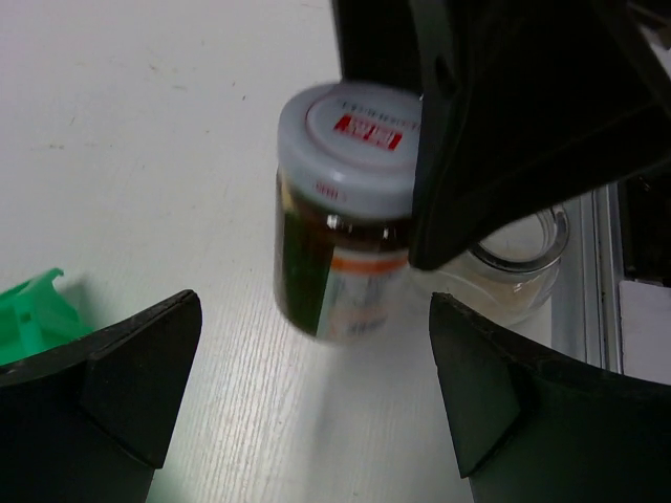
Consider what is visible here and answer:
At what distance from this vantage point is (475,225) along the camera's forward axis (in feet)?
0.42

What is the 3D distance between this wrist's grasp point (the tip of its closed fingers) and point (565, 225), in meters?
0.17

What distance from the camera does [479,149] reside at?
101 millimetres

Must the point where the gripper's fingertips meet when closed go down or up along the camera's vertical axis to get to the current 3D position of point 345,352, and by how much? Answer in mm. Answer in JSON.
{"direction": "down", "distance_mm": 59}

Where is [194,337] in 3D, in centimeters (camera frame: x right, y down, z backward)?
(-4.7, 2.9, -14.4)

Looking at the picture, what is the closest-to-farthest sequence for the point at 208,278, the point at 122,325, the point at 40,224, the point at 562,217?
the point at 122,325
the point at 562,217
the point at 208,278
the point at 40,224

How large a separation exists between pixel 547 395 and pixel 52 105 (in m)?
0.50

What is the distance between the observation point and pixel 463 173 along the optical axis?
10.7cm

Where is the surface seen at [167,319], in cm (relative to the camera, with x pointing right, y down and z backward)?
(-4.7, 1.9, -12.0)

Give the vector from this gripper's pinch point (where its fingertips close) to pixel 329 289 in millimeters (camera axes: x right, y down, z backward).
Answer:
(6, -4, -7)

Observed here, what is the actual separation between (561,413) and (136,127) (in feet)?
1.42

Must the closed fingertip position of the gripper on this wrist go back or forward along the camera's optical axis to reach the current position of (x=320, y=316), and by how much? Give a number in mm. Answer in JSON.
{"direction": "forward", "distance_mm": 22}

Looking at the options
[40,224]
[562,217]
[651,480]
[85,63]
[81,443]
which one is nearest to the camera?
[651,480]

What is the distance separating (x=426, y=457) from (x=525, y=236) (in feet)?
0.65

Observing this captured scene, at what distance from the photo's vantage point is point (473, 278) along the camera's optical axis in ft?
0.83

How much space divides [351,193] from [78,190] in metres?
0.35

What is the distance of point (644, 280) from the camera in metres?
0.33

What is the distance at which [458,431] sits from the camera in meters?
0.12

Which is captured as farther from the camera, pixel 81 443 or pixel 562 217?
pixel 562 217

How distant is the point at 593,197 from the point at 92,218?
1.481 ft

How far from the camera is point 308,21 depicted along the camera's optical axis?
447mm

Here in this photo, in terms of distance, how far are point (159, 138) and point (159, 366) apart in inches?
13.30

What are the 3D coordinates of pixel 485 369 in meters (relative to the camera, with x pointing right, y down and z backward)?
(0.037, 0.026, -0.095)

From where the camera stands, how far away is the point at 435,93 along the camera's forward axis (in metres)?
0.09

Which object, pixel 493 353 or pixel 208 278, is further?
pixel 208 278

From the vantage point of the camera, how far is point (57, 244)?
360 millimetres

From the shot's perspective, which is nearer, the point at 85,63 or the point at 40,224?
the point at 40,224
